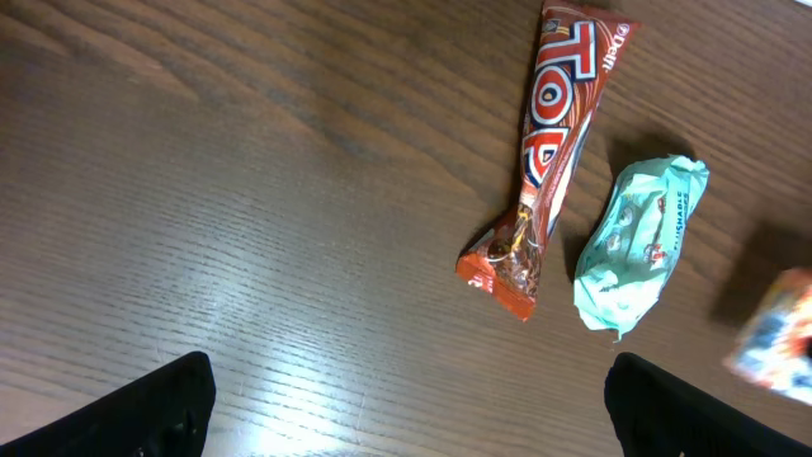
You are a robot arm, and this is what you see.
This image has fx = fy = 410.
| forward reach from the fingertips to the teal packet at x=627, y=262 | 14 centimeters. |
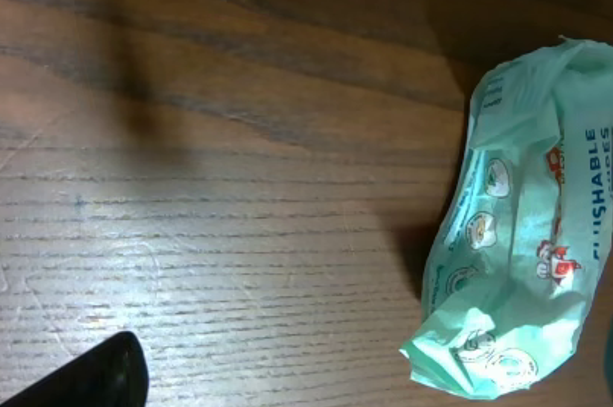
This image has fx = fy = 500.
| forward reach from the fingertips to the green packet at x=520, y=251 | 5 centimeters. |
